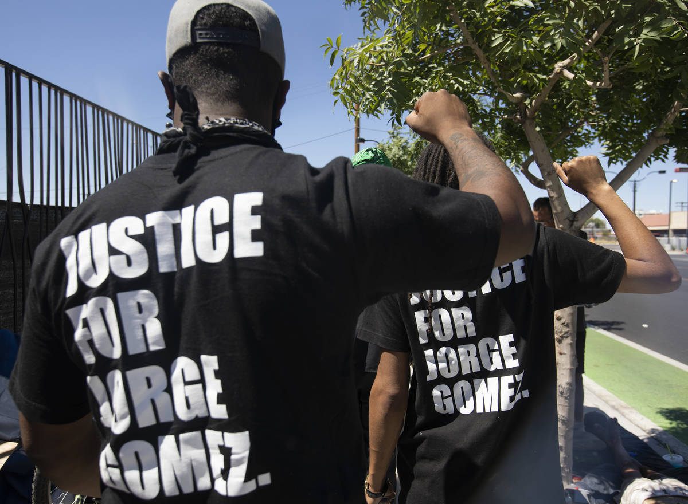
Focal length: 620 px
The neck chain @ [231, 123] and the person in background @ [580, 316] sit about 296 centimetres from each other.
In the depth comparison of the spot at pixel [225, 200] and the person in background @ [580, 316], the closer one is the spot at pixel [225, 200].
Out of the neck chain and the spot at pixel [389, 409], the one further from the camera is the spot at pixel [389, 409].
